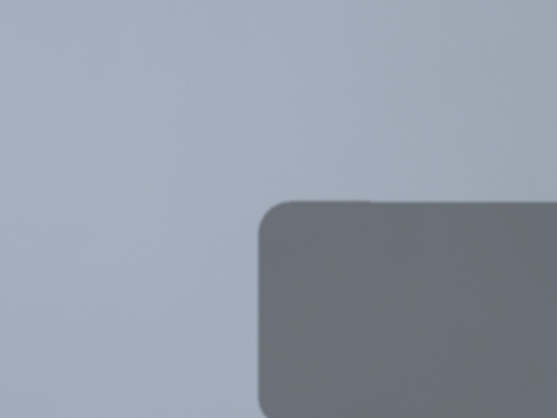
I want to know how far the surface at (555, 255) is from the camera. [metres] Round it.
The depth is 0.17 metres.
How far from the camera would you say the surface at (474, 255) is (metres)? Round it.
Roughly 0.17 metres.
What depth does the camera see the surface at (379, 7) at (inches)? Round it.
Approximately 7 inches.
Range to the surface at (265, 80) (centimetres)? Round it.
Maybe 17 centimetres.
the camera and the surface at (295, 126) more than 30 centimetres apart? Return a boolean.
false
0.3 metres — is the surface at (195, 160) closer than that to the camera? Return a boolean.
true
